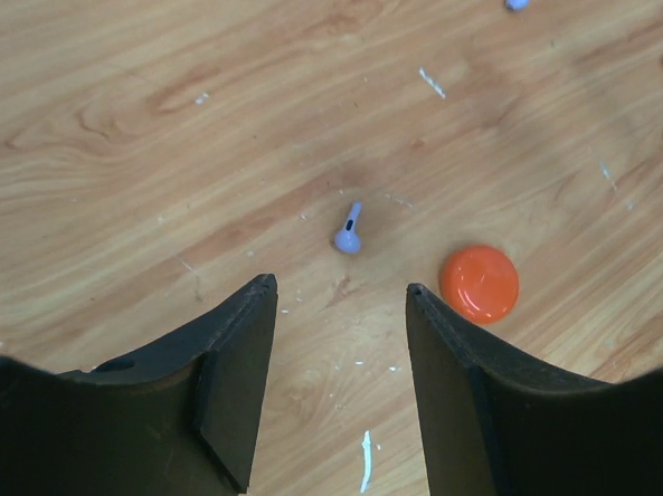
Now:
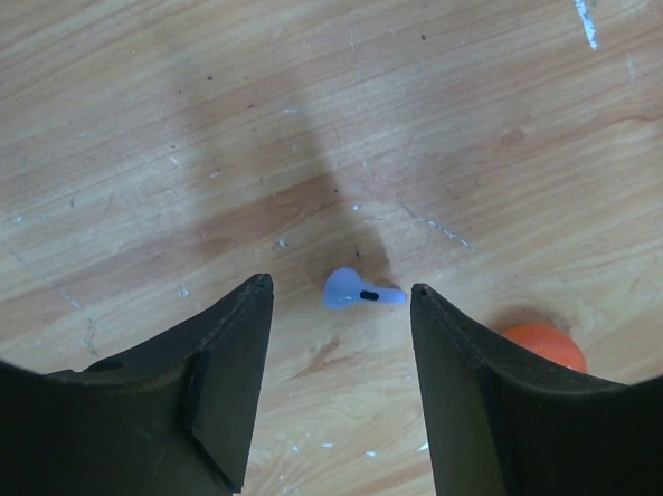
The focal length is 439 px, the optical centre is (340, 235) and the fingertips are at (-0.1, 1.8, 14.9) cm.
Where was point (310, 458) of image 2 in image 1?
[349, 375]
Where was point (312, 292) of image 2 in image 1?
[327, 245]
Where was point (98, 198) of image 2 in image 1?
[202, 202]
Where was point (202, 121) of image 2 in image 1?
[253, 157]
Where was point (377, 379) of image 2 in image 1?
[382, 303]
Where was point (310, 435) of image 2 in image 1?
[345, 354]
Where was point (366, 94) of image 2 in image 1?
[333, 134]
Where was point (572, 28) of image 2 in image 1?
[430, 90]
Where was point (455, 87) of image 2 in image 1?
[378, 124]
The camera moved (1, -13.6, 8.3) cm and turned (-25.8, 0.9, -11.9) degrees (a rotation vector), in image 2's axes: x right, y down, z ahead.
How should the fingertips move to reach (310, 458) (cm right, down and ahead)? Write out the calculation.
In image 1: (349, 375)
Lens distortion: small
Corrected for the turn = (349, 375) rotated by (25.8, -0.9, 11.9) degrees = (334, 172)
Parallax in y = 172 - 458 = -286 px
Pixels from centre = 172 - 235 = -63 px
Depth = (focal length * move down - pixels from centre * move ahead) / parallax = (439 * (-13.6) - (-63) * 8.3) / (-286) = (-5970.4 - (-522.9)) / (-286) = -5447.5 / (-286) = 19.0 cm
Right of the camera = (x - centre x) * depth / focal length = (310 - 340) * 19.0 / 439 = -1.3 cm
Down from the camera = (y - centre y) * depth / focal length = (458 - 235) * 19.0 / 439 = 9.7 cm
Offset = (right, down, depth) - fingertips = (-1.3, 9.7, 19.0) - (-0.1, 1.8, 14.9) = (-1.2, 7.9, 4.1) cm
If I closed now, would that point be between the fingertips? no
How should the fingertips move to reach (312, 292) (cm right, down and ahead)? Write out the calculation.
In image 1: (327, 245)
Lens distortion: small
Corrected for the turn = (327, 245) rotated by (25.8, -0.9, 11.9) degrees = (339, 32)
Parallax in y = 32 - 292 = -260 px
Pixels from centre = 32 - 235 = -203 px
Depth = (focal length * move down - pixels from centre * move ahead) / parallax = (439 * (-13.6) - (-203) * 8.3) / (-260) = (-5970.4 - (-1684.9)) / (-260) = -4285.5 / (-260) = 16.5 cm
Right of the camera = (x - centre x) * depth / focal length = (312 - 340) * 16.5 / 439 = -1.1 cm
Down from the camera = (y - centre y) * depth / focal length = (292 - 235) * 16.5 / 439 = 2.1 cm
Offset = (right, down, depth) - fingertips = (-1.1, 2.1, 16.5) - (-0.1, 1.8, 14.9) = (-1.0, 0.3, 1.6) cm
If I closed now, would that point be between the fingertips? maybe
